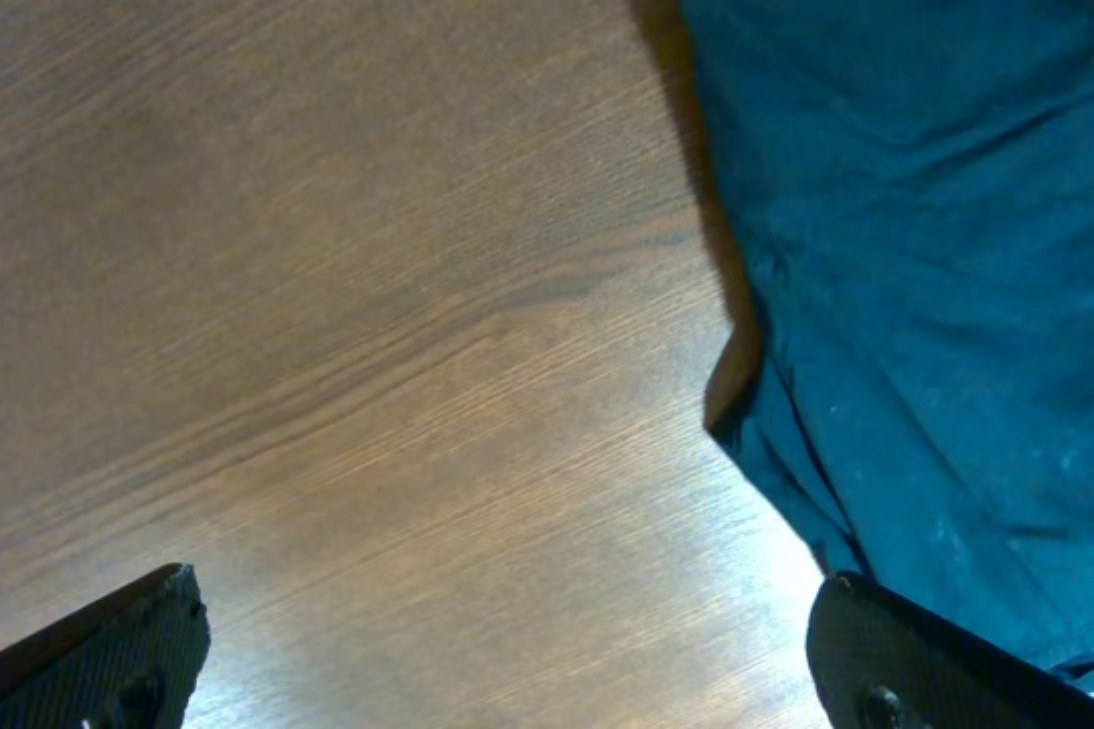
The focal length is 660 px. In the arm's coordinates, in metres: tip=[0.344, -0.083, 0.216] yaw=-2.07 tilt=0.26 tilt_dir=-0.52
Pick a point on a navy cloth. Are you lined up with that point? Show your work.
Navy cloth: at (932, 128)
Going straight down, the gripper lands at: (507, 354)
Gap right in the picture: about 0.172 m
Gap up in the picture: about 0.098 m
Picture right, in the arm's axes = (cos(yaw), sin(yaw)) = (cos(-2.07), sin(-2.07)) = (-0.479, -0.878)
Picture up, in the arm's axes = (-sin(yaw), cos(yaw)) = (0.878, -0.479)
Move = gap right * picture right + gap up * picture up = 0.172 * (-0.479, -0.878) + 0.098 * (0.878, -0.479) = (0.004, -0.198) m
Goal = tip + move = (0.344, -0.083) + (0.004, -0.198) = (0.348, -0.281) m
Distance to move = sqrt(0.004^2 + (-0.198)^2) = 0.198 m
Lined up (within 0.02 m)? 0.198 >= 0.02, so no
